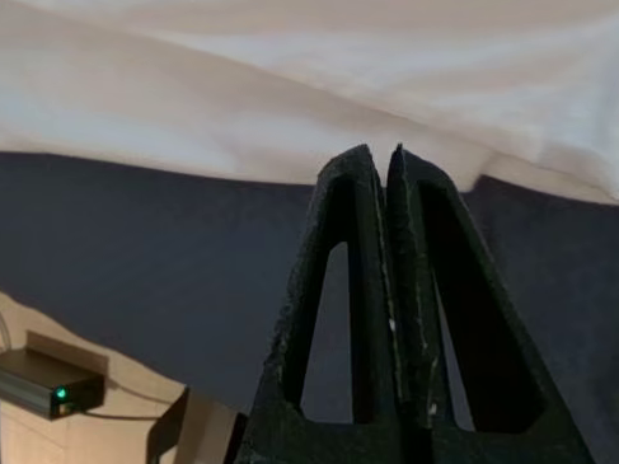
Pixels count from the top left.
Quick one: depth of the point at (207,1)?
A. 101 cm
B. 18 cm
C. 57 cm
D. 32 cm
D. 32 cm
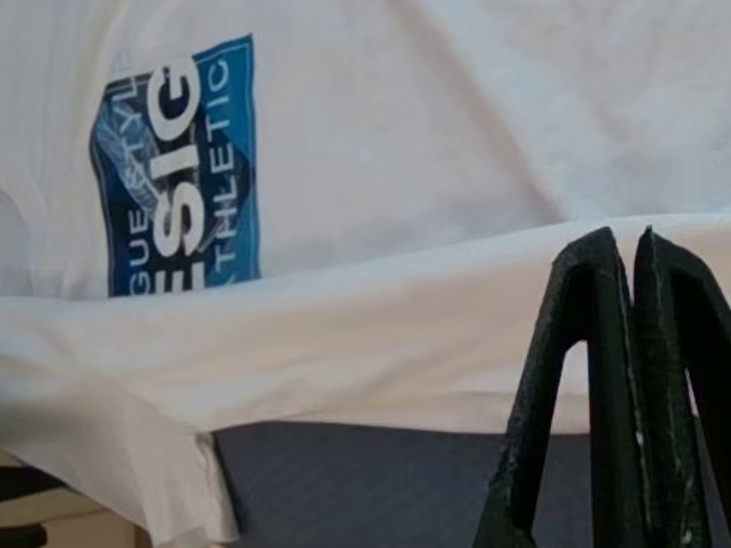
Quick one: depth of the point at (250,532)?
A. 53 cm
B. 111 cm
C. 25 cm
A. 53 cm
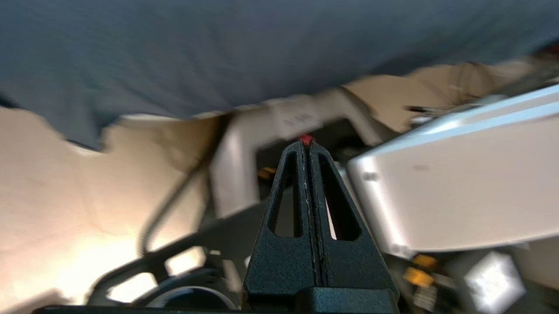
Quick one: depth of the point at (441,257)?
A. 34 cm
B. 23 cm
A. 34 cm
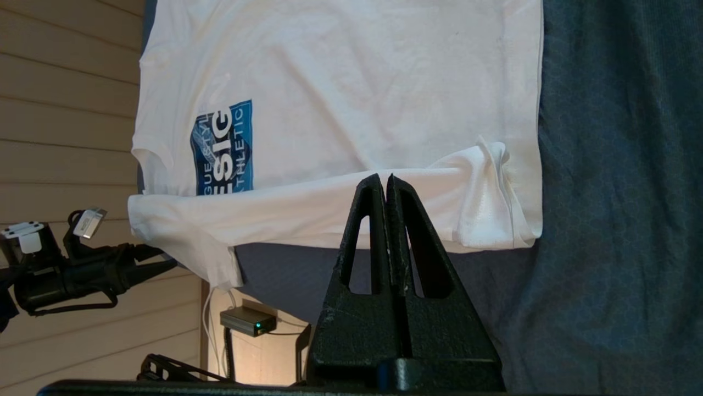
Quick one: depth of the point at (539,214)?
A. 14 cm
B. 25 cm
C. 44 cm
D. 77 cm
B. 25 cm
